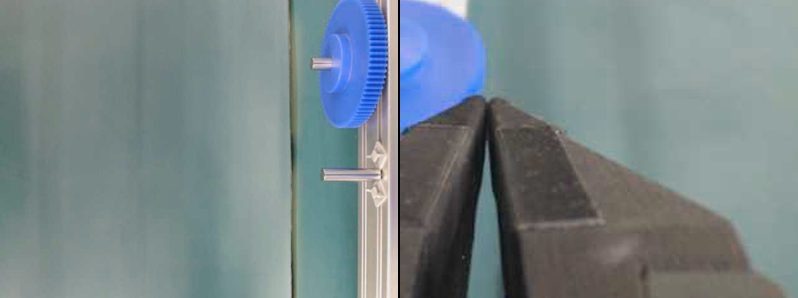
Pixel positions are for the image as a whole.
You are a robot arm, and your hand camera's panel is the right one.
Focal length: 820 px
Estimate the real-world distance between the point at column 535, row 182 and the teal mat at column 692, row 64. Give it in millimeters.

418

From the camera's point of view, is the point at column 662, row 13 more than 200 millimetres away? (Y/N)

Y

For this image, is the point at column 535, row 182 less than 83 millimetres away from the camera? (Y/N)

N

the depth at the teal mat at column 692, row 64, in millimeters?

520

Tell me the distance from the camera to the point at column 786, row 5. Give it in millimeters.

575

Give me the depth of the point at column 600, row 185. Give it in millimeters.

110

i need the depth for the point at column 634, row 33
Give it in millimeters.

536

